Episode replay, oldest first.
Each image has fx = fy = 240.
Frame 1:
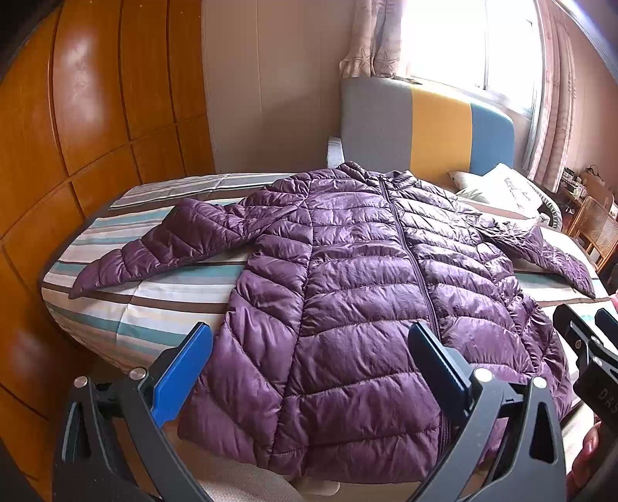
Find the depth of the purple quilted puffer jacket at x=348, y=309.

22.4 cm.

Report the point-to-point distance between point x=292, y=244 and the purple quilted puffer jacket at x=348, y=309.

12.8 cm.

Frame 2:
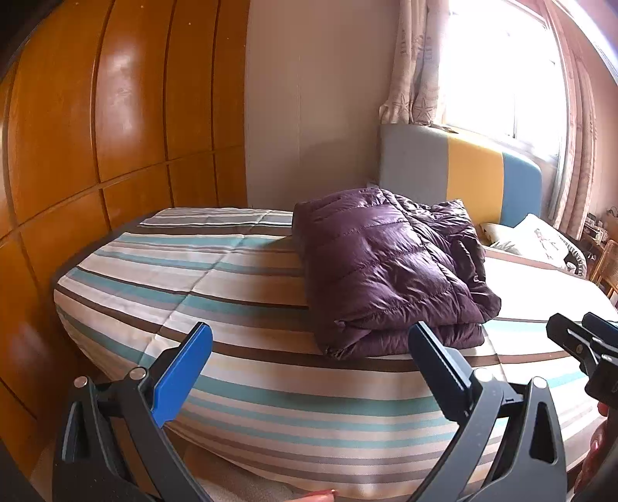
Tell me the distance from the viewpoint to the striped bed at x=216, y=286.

36.7 cm.

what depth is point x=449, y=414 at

6.0 cm.

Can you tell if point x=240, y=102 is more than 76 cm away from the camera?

Yep.

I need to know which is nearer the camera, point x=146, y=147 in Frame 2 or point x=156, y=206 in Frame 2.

Point x=146, y=147 in Frame 2.

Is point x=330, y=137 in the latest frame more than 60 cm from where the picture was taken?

Yep.

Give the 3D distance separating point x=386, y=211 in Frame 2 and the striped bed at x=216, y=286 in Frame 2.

29.4 cm.

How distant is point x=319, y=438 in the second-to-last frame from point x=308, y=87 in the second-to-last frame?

155.4 cm.

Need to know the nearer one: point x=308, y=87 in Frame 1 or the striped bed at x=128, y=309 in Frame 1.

The striped bed at x=128, y=309 in Frame 1.

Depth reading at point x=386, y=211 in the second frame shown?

34.8 cm.

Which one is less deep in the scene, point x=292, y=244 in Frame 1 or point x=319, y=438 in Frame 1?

Point x=319, y=438 in Frame 1.

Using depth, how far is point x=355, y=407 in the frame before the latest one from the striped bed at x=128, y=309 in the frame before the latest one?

31.5 cm.

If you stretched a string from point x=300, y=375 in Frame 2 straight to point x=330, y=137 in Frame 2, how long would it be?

141.9 cm.

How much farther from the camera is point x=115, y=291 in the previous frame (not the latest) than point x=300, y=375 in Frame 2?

5.6 cm.

